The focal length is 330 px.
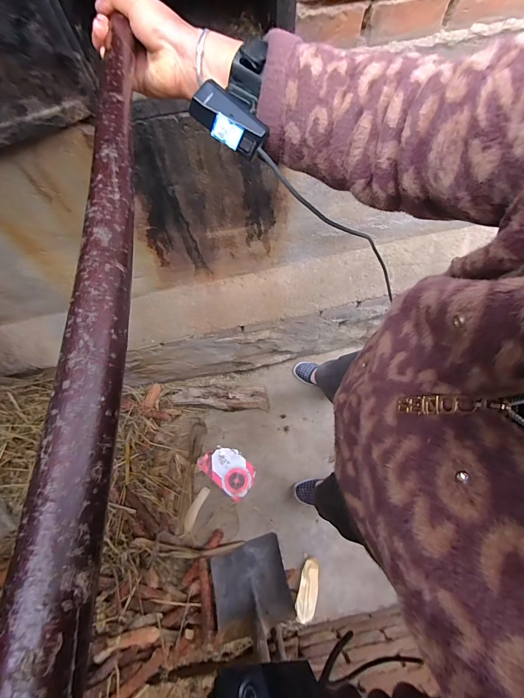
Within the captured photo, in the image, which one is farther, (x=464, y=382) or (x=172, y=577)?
(x=172, y=577)

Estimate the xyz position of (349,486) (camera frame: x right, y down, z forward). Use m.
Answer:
(0.106, 0.167, 0.395)

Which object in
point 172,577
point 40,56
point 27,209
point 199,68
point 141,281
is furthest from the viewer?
point 172,577

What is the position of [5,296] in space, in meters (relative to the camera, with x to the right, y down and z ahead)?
(-0.589, -0.121, 0.748)

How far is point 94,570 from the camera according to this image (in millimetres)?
121

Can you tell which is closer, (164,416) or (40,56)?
(40,56)

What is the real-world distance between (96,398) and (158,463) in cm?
107.1

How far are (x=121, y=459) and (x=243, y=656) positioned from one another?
66.2 cm

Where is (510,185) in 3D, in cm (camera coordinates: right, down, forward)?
(15.6, -10.2, 20.4)

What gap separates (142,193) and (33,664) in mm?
630

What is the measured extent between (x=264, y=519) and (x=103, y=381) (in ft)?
3.635

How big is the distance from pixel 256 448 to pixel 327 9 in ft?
3.661

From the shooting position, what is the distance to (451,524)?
0.573 ft

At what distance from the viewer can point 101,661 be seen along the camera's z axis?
0.848 m

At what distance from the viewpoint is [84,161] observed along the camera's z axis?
52.6 centimetres

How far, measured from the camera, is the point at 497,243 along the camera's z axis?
0.660ft

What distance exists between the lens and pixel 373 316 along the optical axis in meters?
1.049

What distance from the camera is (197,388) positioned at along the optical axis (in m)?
1.208

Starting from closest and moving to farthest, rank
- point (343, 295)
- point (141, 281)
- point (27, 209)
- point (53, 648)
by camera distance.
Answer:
point (53, 648)
point (27, 209)
point (141, 281)
point (343, 295)

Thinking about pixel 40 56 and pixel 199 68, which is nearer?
pixel 199 68

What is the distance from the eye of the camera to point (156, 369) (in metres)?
1.098

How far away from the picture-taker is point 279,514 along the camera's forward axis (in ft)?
3.650

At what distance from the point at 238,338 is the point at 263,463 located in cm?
48.0
